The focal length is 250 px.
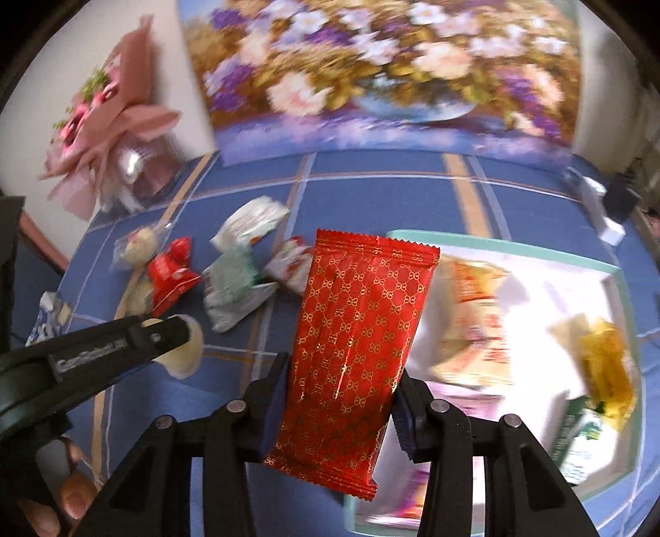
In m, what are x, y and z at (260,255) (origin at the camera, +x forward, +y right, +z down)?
(0.258, -0.077, -0.037)

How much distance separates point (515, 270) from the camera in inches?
7.91

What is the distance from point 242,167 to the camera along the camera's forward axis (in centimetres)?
36.2

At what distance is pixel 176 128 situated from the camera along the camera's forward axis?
0.36m

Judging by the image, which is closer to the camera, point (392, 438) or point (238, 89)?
point (392, 438)

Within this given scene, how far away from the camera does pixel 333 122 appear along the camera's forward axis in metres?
0.30

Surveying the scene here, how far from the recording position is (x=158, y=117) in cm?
21.8

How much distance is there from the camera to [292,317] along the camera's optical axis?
0.717 ft

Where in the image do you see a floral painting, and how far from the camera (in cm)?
(371, 74), 23.8 cm

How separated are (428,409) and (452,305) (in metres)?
0.11

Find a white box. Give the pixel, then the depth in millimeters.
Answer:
(536, 289), 188 millimeters

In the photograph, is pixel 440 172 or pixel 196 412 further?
pixel 440 172

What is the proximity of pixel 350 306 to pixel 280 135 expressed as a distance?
34.2 centimetres

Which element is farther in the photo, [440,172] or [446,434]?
[440,172]

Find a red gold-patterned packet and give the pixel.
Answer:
(355,331)

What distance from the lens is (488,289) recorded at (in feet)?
0.51

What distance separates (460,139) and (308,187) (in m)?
0.23

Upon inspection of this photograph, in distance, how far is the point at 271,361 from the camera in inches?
7.91

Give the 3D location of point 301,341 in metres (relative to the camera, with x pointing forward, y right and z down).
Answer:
(0.102, -0.013, 0.021)

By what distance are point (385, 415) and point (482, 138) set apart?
1.249 feet
